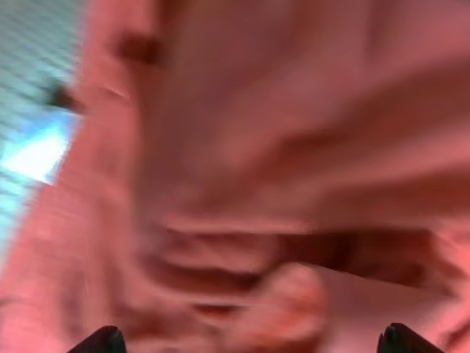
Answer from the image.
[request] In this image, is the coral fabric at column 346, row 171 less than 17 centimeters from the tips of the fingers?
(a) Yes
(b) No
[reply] a
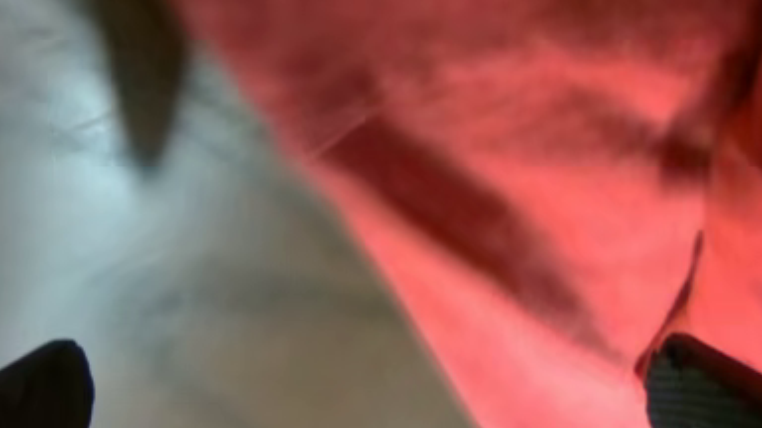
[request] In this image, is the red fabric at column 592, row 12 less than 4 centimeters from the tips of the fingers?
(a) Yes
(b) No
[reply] b
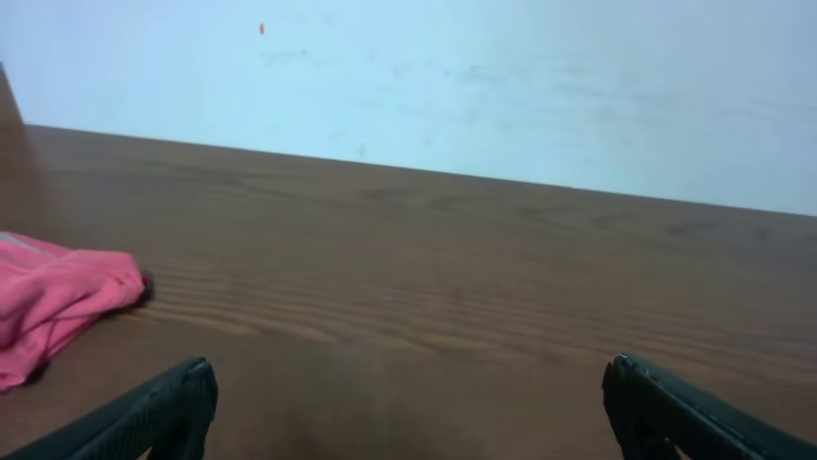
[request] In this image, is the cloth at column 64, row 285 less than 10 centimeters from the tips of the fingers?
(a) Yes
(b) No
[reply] b
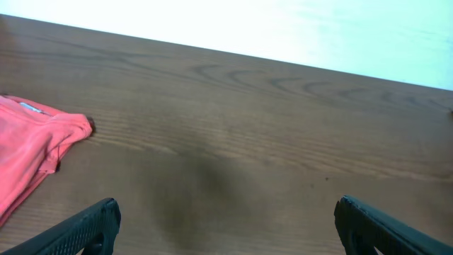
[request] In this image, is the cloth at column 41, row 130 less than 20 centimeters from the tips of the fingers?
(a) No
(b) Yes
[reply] a
